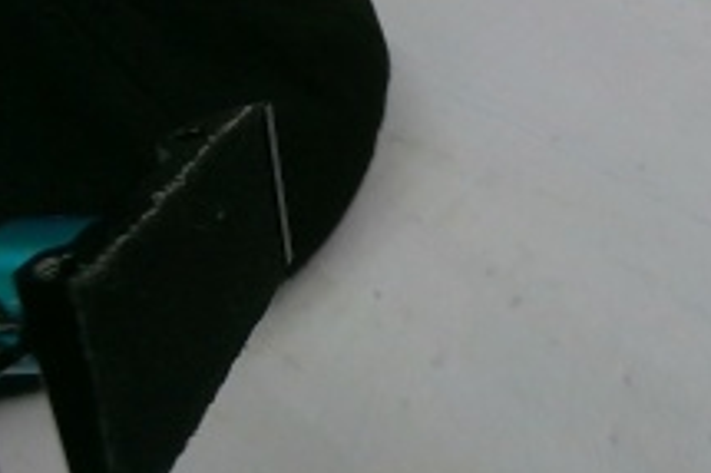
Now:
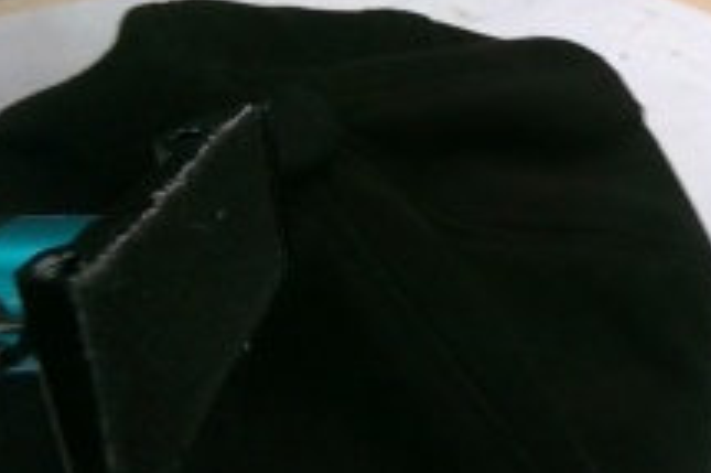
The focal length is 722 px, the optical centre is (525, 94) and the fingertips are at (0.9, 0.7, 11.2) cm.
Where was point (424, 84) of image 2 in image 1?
out of view
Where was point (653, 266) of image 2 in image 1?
[306, 20]
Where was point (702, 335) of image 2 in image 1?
[355, 77]
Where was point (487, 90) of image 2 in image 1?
out of view
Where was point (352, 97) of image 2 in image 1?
out of view
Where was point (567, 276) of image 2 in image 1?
[233, 26]
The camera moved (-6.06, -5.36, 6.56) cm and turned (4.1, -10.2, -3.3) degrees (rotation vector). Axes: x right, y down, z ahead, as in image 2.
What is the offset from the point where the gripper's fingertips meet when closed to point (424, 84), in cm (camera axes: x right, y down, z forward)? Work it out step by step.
Match in image 1: out of view, so can't triangulate
Depth by eye ~ 17.6 cm
Right of the camera = (x - centre x) * depth / focal length = (424 - 525) * 17.6 / 722 = -2.5 cm
Down from the camera = (y - centre y) * depth / focal length = (84 - 94) * 17.6 / 722 = -0.2 cm
From the fingertips = (right, down, depth) - fingertips = (-2.5, -0.2, 17.6) - (0.9, 0.7, 11.2) = (-3.4, -0.9, 6.4) cm
Would closing now pinch that exact spot? no
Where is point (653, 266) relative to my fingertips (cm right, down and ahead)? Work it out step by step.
Match in image 1: (306, 20)
Lens distortion: small
Corrected for the turn = (306, 20) rotated by (-4.1, 10.2, 3.3) degrees = (444, 65)
Shift in x = 444 - 653 = -209 px
Pixels from centre = 444 - 525 = -81 px
Depth = (focal length * move right - pixels from centre * move ahead) / shift = (722 * (-6.06) - (-81) * 6.56) / (-209) = (-4375.32 - (-531.36)) / (-209) = -3843.96 / (-209) = 18.4 cm
Right of the camera = (x - centre x) * depth / focal length = (653 - 525) * 18.4 / 722 = 3.3 cm
Down from the camera = (y - centre y) * depth / focal length = (266 - 94) * 18.4 / 722 = 4.4 cm
From the fingertips = (right, down, depth) - fingertips = (3.3, 4.4, 18.4) - (0.9, 0.7, 11.2) = (2.4, 3.7, 7.2) cm
Would closing now pinch that exact spot? no
